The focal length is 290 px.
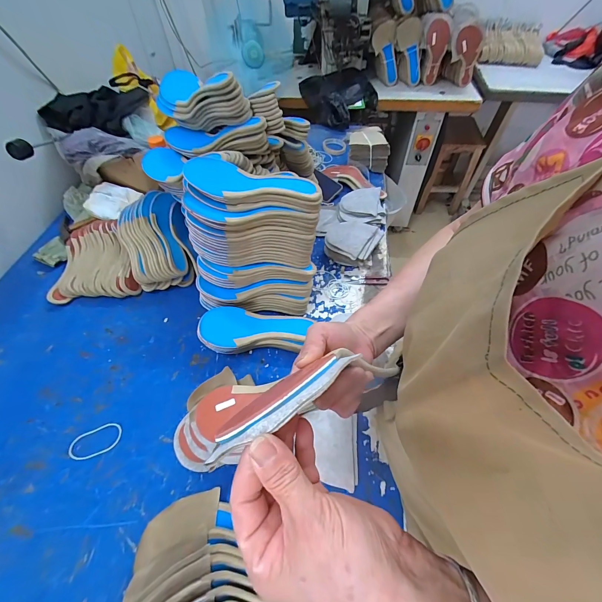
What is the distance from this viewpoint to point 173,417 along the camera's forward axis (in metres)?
0.528

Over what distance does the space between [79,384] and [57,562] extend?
269 mm

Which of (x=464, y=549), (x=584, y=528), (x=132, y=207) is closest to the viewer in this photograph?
(x=584, y=528)

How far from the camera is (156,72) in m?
1.363

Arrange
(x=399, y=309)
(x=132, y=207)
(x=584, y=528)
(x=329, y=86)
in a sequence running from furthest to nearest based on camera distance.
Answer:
(x=329, y=86) > (x=132, y=207) > (x=399, y=309) > (x=584, y=528)

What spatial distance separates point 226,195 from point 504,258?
1.388ft

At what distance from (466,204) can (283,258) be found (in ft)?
5.435

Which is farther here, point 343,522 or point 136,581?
point 136,581

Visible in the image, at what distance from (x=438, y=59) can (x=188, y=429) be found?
1.549 m

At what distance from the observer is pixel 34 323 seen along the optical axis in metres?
0.634

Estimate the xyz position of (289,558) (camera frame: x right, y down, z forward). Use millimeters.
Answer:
(-6, 133, 150)

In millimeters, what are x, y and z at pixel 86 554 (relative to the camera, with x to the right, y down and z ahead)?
(-310, 368, 422)

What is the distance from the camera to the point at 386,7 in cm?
127.3

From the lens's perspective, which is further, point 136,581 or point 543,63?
point 543,63

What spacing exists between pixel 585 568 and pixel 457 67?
1540mm

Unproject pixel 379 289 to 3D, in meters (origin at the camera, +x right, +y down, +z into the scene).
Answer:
(0.186, -0.028, 0.689)

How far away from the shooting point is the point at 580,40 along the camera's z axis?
1.258 meters

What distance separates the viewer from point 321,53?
1176mm

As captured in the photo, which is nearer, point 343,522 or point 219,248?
point 343,522

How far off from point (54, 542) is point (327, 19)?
1.571 metres

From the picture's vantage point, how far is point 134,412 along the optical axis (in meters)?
0.533

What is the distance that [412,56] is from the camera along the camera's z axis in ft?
3.872

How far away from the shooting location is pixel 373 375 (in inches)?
10.94
